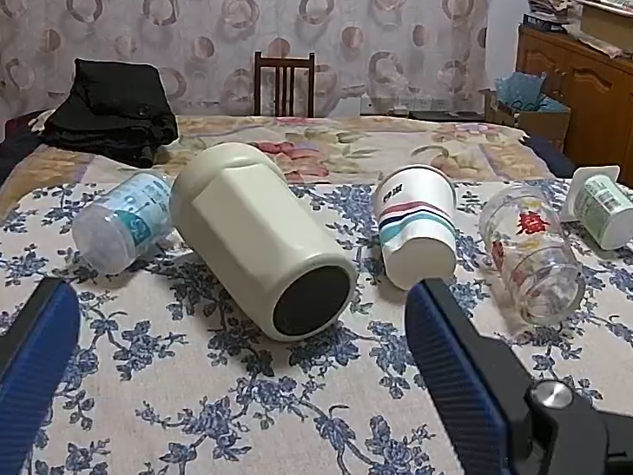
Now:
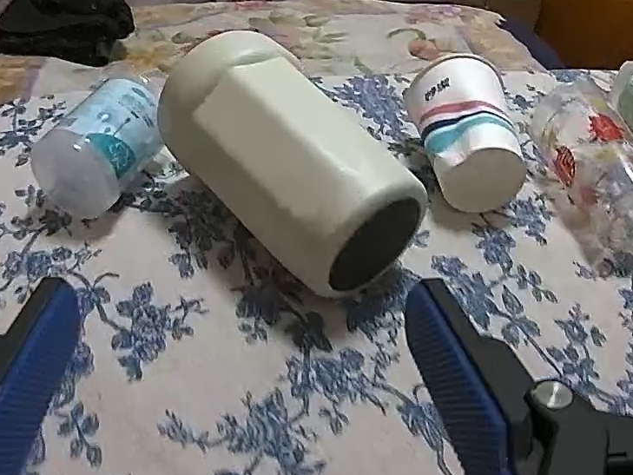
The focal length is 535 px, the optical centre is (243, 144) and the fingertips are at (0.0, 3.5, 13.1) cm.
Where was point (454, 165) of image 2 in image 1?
[393, 251]
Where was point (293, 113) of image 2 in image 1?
[261, 204]
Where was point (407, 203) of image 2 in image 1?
[333, 270]
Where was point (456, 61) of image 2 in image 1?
[411, 171]
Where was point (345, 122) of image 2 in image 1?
[299, 211]
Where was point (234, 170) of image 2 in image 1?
[216, 243]
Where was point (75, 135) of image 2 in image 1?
[106, 210]
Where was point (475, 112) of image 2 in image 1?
[415, 210]
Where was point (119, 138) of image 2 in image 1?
[139, 216]
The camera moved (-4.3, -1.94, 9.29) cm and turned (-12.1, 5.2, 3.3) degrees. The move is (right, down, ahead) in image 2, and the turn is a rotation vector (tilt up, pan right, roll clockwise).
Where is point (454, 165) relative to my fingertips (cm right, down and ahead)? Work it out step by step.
Same point in image 1: (393, 251)
Lens distortion: small
Without the rotation = (393, 251) rotated by (12.1, -5.2, -3.3) degrees = (342, 129)
Parallax in x = 342 - 454 = -112 px
Pixels from centre = 342 - 243 = 99 px
Depth = (focal length * move right - pixels from centre * move ahead) / parallax = (535 * (-4.3) - 99 * 9.29) / (-112) = (-2300.5 - 919.71) / (-112) = -3220.21 / (-112) = 28.8 cm
Right of the camera ~ 12.0 cm
Down from the camera ~ 1.2 cm
Offset = (right, down, depth) - fingertips = (12.0, 1.2, 28.8) - (0.0, 3.5, 13.1) = (12.0, -2.3, 15.7) cm
If I closed now, would that point be between the fingertips? no
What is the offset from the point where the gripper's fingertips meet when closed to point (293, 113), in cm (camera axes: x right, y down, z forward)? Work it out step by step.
Same point in image 1: (261, 204)
Lens distortion: small
Without the rotation = (261, 204) rotated by (12.1, -5.2, -3.3) degrees = (212, 91)
Parallax in x = 212 - 293 = -81 px
Pixels from centre = 212 - 243 = -31 px
Depth = (focal length * move right - pixels from centre * move ahead) / parallax = (535 * (-4.3) - (-31) * 9.29) / (-81) = (-2300.5 - (-287.99)) / (-81) = -2012.51 / (-81) = 24.8 cm
Right of the camera = (x - centre x) * depth / focal length = (293 - 243) * 24.8 / 535 = 2.3 cm
Down from the camera = (y - centre y) * depth / focal length = (113 - 144) * 24.8 / 535 = -1.4 cm
Offset = (right, down, depth) - fingertips = (2.3, -1.4, 24.8) - (0.0, 3.5, 13.1) = (2.3, -4.9, 11.7) cm
If I closed now, would that point be between the fingertips? no
